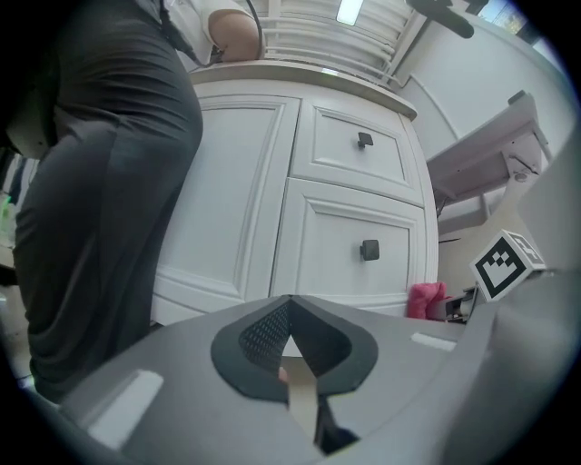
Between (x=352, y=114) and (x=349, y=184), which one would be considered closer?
(x=349, y=184)

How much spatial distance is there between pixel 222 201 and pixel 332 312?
8.06 inches

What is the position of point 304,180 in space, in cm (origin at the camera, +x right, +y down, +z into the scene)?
(2.2, -8.0, 20.9)

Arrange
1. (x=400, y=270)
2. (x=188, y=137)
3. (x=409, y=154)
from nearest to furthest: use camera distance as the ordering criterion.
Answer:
(x=188, y=137) < (x=400, y=270) < (x=409, y=154)

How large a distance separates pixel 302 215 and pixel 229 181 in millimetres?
131

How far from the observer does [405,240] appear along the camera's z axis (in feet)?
0.693

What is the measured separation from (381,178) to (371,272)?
0.174 meters

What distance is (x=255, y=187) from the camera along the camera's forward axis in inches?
8.03

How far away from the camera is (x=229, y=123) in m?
0.223

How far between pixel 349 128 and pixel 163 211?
385mm

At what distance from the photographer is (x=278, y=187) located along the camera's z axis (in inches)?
8.09

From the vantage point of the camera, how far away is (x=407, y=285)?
0.199 m

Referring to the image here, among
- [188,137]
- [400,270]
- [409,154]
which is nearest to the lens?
[188,137]

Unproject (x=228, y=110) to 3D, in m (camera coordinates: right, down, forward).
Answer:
(-0.137, -0.265, 0.228)

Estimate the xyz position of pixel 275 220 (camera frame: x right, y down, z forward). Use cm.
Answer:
(-2.2, -1.5, 19.7)

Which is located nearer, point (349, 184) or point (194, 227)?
point (194, 227)

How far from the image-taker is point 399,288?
0.650 feet

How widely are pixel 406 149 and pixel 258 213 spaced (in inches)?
14.79

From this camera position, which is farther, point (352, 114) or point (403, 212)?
point (352, 114)

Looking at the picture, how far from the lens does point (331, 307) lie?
82 mm

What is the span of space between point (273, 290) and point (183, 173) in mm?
236

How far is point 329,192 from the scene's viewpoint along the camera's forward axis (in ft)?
0.683

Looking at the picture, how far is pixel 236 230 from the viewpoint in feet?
0.635
